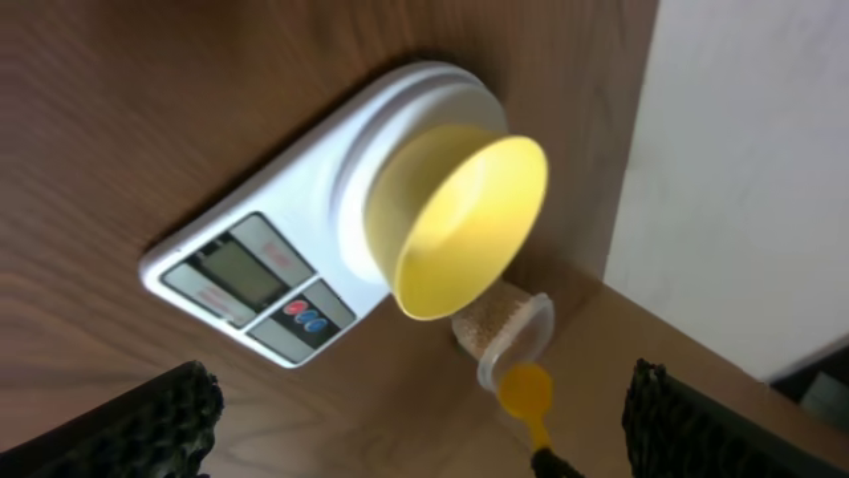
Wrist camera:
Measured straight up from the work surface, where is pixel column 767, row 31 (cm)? Around 10.4 cm
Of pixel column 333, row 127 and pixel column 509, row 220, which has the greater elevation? Pixel column 509, row 220
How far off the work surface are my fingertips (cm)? Around 16.0 cm
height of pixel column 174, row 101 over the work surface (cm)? Around 0.0 cm
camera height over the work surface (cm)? Around 19.2 cm
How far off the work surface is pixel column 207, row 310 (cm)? Around 1.5 cm
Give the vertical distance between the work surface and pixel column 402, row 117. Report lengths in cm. Around 3.5 cm
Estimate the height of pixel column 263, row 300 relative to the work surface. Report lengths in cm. Around 1.8 cm
